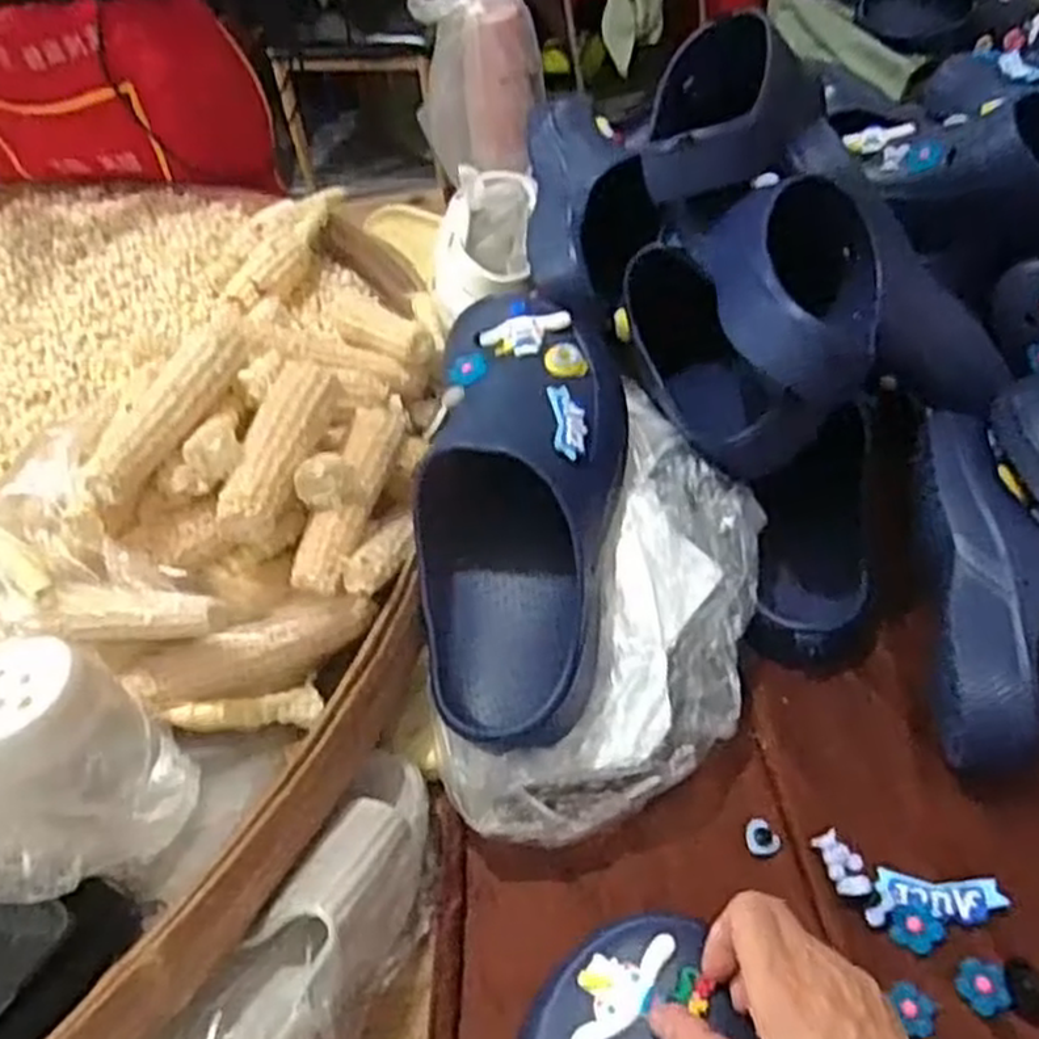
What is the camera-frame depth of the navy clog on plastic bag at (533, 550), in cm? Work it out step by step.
Opposite edges: (545, 299), (479, 747)
Real size across the line of sight ~ 27.4 cm
Size in the image = sqrt((545 - 479)**2 + (747 - 299)**2) = 453 px
Focal length ~ 930 px
Distance from the camera = focal length * real size / size in the image = 930 * 27.4 / 453 = 56.3 cm
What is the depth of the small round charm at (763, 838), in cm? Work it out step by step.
Opposite edges: (762, 818), (762, 858)
Real size across the line of sight ~ 2.3 cm
Size in the image = 858 - 818 = 40 px
Distance from the camera = focal length * real size / size in the image = 930 * 2.3 / 40 = 53.5 cm
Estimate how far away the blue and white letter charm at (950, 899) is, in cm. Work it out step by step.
Opposite edges: (875, 891), (1011, 905)
Real size across the line of sight ~ 7.2 cm
Size in the image = sqrt((1011 - 875)**2 + (905 - 891)**2) = 137 px
Distance from the camera = focal length * real size / size in the image = 930 * 7.2 / 137 = 48.9 cm
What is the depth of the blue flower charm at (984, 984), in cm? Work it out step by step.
Opposite edges: (983, 960), (984, 1019)
Real size across the line of sight ~ 2.9 cm
Size in the image = sqrt((984 - 983)**2 + (1019 - 960)**2) = 59 px
Distance from the camera = focal length * real size / size in the image = 930 * 2.9 / 59 = 45.7 cm
